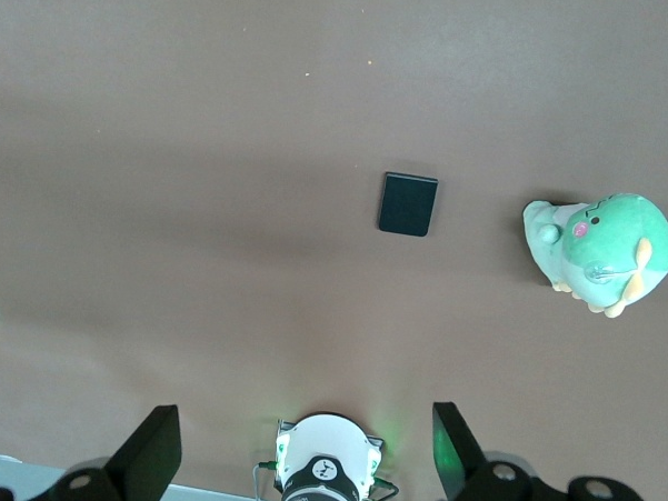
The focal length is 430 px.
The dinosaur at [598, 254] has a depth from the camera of 0.446 metres.
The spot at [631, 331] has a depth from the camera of 0.646 metres.
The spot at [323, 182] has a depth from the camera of 0.621 metres.
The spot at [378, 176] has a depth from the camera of 0.609 metres.
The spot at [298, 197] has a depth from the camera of 0.632 metres.
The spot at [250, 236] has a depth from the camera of 0.659 metres.
